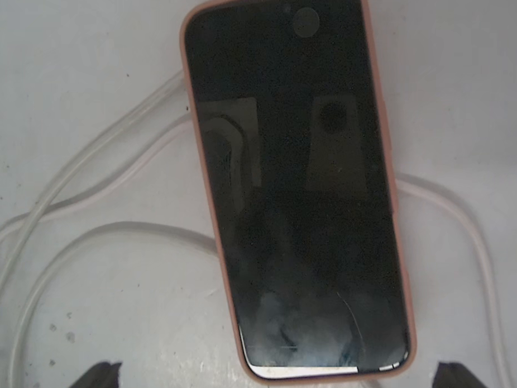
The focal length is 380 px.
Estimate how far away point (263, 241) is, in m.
0.153
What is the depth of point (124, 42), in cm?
16.9
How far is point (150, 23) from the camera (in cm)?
16.6
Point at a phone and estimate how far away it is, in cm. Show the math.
Position in the image: (276, 46)
Opposite edges: (208, 197), (391, 167)
Apparent size = √((391 - 208)² + (197 - 167)²) = 185 px
Actual size ≈ 7.3 cm
Distance from the camera = focal length · actual size / apparent size = 380 · 7.3 / 185 = 15.0 cm
